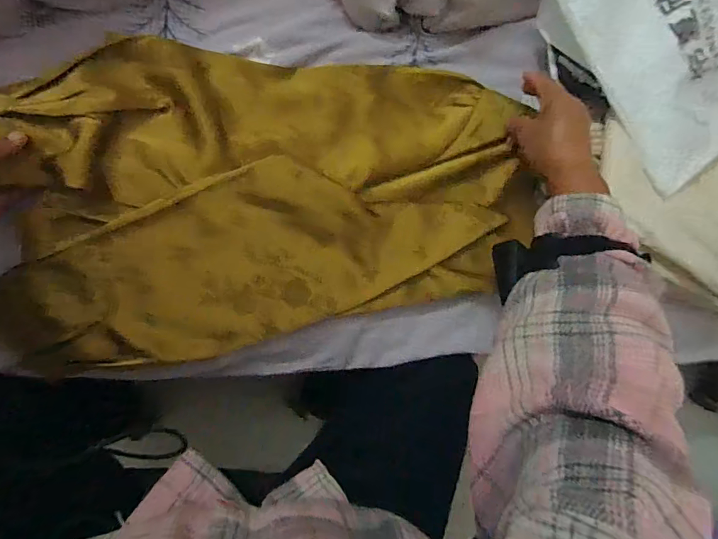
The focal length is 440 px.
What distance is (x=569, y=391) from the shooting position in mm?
321

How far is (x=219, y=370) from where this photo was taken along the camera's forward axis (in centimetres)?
52.6

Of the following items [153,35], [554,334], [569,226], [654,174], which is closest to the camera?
[554,334]

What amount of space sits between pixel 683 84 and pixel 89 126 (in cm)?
65.1

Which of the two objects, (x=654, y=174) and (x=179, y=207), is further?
(x=654, y=174)

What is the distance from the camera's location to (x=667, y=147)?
0.534m

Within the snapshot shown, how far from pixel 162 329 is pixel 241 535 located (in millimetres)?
242

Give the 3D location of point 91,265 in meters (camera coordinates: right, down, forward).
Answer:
(-0.280, -0.005, 0.430)

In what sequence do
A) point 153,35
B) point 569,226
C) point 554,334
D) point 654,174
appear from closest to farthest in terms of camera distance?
point 554,334, point 569,226, point 153,35, point 654,174

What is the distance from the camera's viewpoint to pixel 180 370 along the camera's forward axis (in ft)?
1.655

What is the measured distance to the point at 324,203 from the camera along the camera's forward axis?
0.453 metres

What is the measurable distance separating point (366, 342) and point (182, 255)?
245 mm

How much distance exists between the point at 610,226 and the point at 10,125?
0.553 meters

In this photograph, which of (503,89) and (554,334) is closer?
(554,334)

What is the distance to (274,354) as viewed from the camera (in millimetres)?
526

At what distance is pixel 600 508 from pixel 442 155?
0.368m

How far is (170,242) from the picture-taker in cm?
44.7

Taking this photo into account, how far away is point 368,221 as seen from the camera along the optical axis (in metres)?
0.476

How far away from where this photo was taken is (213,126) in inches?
17.99

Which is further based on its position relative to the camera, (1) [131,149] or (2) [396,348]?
(2) [396,348]

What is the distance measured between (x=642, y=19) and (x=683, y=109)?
113mm

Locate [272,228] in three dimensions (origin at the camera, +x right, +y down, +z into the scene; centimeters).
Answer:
(-9.6, -4.6, 46.7)

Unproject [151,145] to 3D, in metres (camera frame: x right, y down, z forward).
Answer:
(-0.219, -0.131, 0.435)
